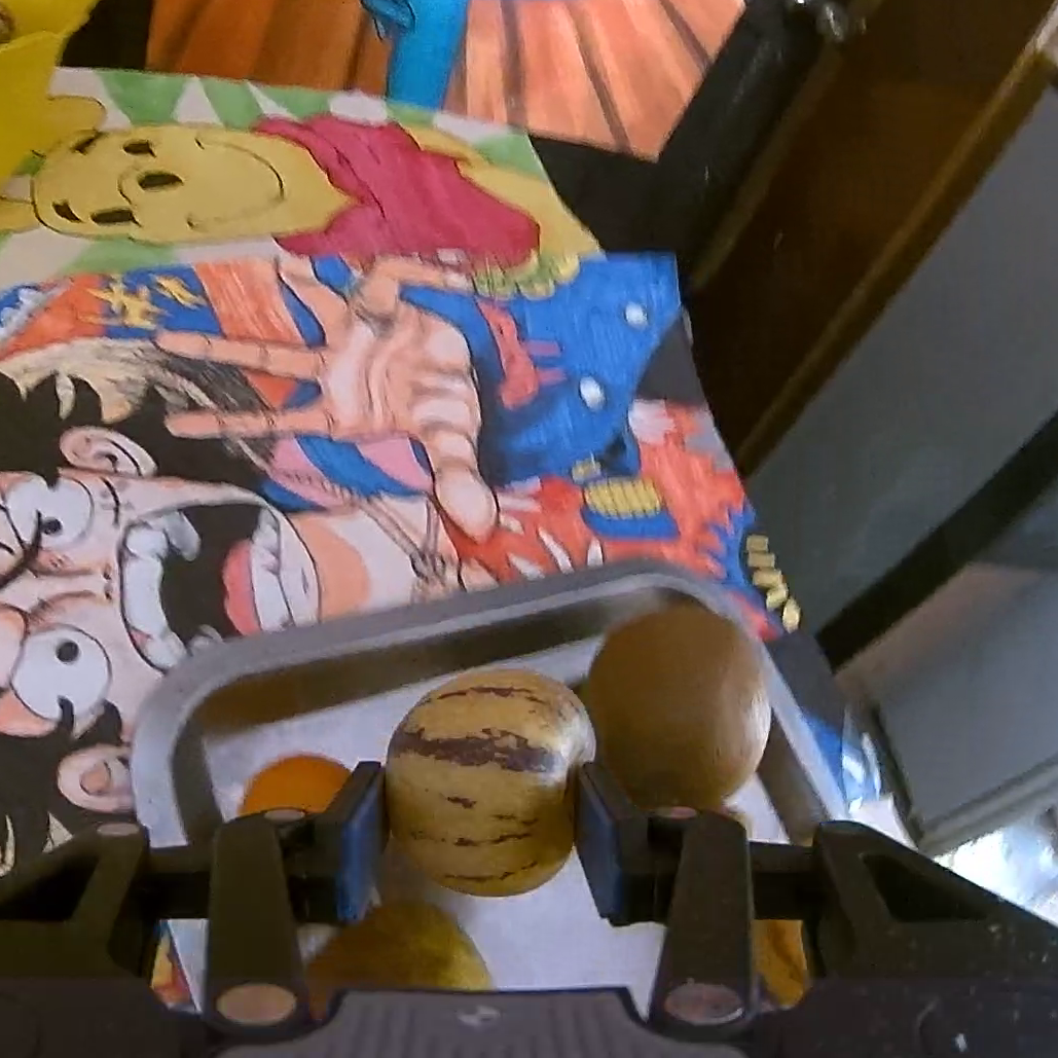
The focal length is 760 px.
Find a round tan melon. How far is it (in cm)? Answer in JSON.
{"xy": [482, 758], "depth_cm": 12.8}
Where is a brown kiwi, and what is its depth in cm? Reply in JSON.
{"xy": [677, 698], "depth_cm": 19.3}
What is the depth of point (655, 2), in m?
0.588
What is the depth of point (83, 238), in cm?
28.0
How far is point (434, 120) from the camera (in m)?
0.438
